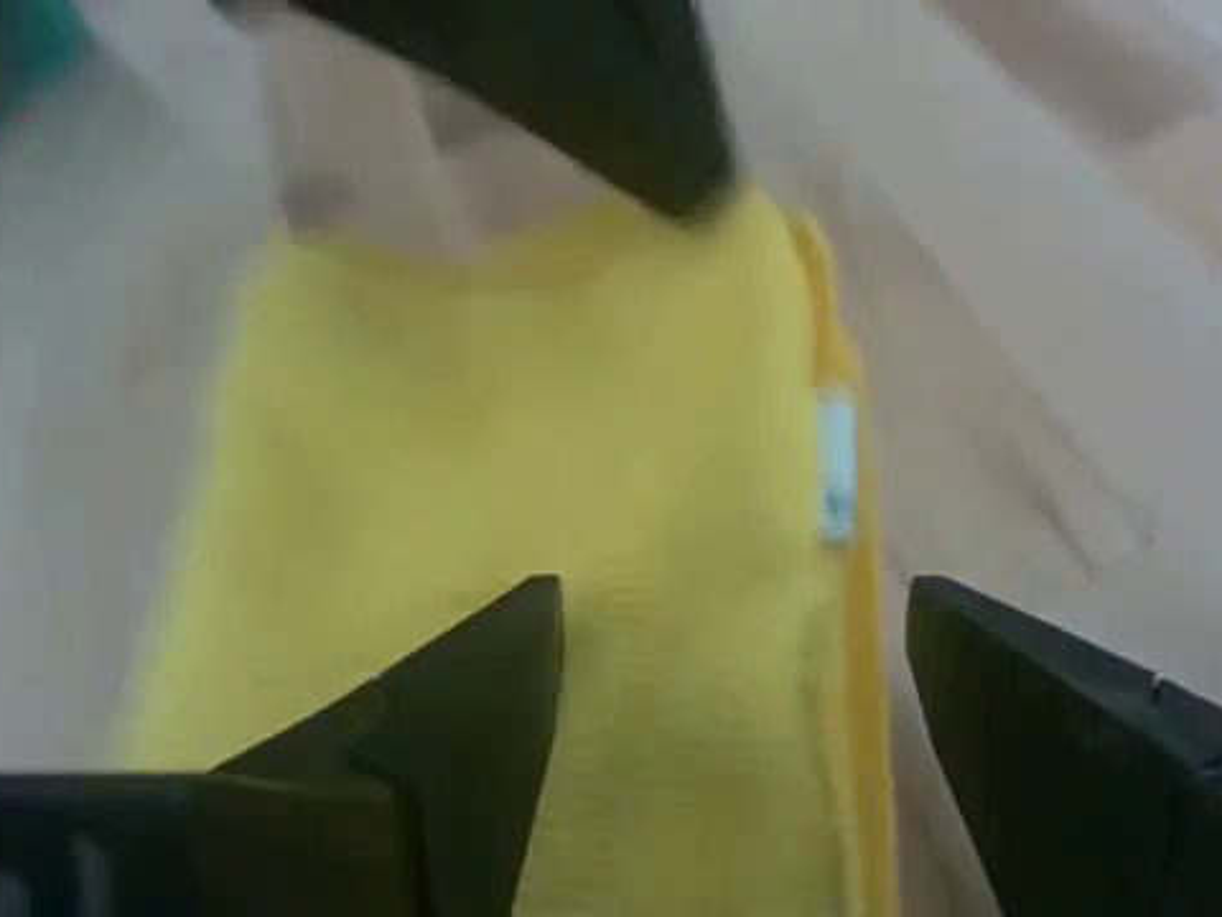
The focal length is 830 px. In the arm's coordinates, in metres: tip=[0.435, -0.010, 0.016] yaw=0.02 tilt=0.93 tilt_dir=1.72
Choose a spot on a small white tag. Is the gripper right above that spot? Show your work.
Small white tag: pixel (838, 411)
Going straight down, the gripper lands at: (745, 651)
Error right in the picture ≈ 0.018 m
Error up in the picture ≈ 0.039 m
Picture right, in the arm's axes = (cos(yaw), sin(yaw)) = (cos(0.02), sin(0.02)) = (1.000, 0.020)
Picture up, in the arm's axes = (-sin(yaw), cos(yaw)) = (-0.020, 1.000)
Move = error right * picture right + error up * picture up = 0.018 * (1.000, 0.020) + 0.039 * (-0.020, 1.000) = (0.017, 0.039) m
Goal = tip + move = (0.435, -0.010) + (0.017, 0.039) = (0.452, 0.029) m
Distance to move = sqrt(0.017^2 + 0.039^2) = 0.043 m
Lined up (within 0.02 m)? 0.043 >= 0.02, so no
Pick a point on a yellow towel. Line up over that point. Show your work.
Yellow towel: pixel (520, 416)
Going straight down, the gripper lands at: (745, 651)
Error right in the picture ≈ -0.042 m
Error up in the picture ≈ 0.051 m
Picture right, in the arm's axes = (cos(yaw), sin(yaw)) = (cos(0.02), sin(0.02)) = (1.000, 0.020)
Picture up, in the arm's axes = (-sin(yaw), cos(yaw)) = (-0.020, 1.000)
Move = error right * picture right + error up * picture up = -0.042 * (1.000, 0.020) + 0.051 * (-0.020, 1.000) = (-0.043, 0.050) m
Goal = tip + move = (0.435, -0.010) + (-0.043, 0.050) = (0.392, 0.040) m
Distance to move = sqrt((-0.043)^2 + 0.050^2) = 0.066 m
Already lined up (within 0.02 m)? 0.066 >= 0.02, so no
